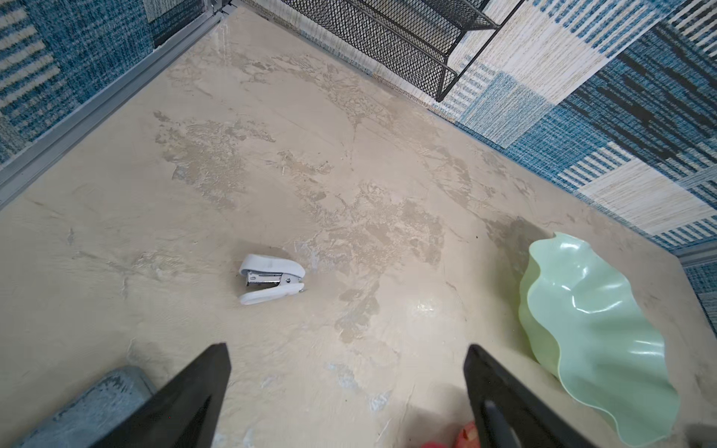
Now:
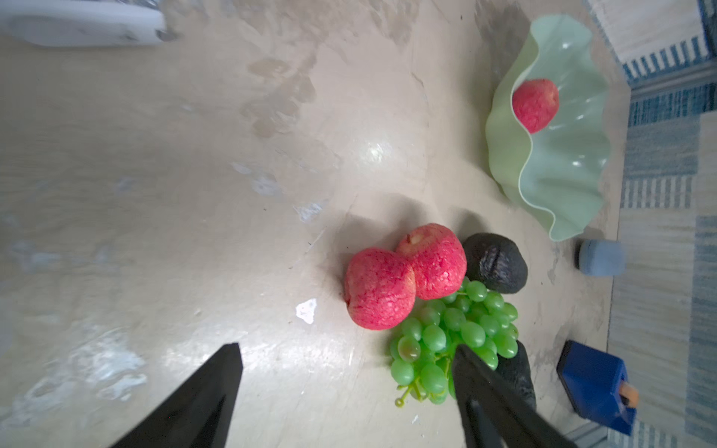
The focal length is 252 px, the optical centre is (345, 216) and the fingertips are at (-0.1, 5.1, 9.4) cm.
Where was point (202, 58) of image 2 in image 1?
[316, 297]
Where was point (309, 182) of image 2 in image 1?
[377, 376]
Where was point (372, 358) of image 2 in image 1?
out of view
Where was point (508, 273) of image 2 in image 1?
out of view
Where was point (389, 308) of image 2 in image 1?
out of view
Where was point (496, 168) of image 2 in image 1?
[539, 355]
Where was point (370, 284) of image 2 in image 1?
out of view
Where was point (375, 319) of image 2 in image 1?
out of view
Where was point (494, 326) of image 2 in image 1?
out of view
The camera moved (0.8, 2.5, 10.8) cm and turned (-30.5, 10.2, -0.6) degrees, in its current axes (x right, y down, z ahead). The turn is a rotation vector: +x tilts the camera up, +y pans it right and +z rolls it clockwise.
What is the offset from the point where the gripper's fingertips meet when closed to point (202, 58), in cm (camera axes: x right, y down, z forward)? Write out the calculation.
Same point in image 1: (316, 297)
Lens distortion: small, but non-square pixels can throw off triangulation
Depth by eye ≈ 15.3 cm
Right of the camera ≈ -8.6 cm
Down from the camera ≈ -9.0 cm
Offset = (right, down, depth) - fingertips = (-8.6, -9.0, 15.3) - (-0.1, 5.1, 9.4) = (-8.5, -14.1, 5.9) cm
Between the fingers? no
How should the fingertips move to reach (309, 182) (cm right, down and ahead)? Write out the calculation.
Same point in image 1: (377, 376)
Lens distortion: small, but non-square pixels can throw off triangulation
Depth by eye ≈ 18.9 cm
Right of the camera = (x - centre x) × depth / focal length = (309 - 345) × 18.9 / 252 = -2.7 cm
Down from the camera = (y - centre y) × depth / focal length = (182 - 216) × 18.9 / 252 = -2.5 cm
Offset = (right, down, depth) - fingertips = (-2.7, -2.5, 18.9) - (-0.1, 5.1, 9.4) = (-2.6, -7.6, 9.5) cm
Between the fingers? no
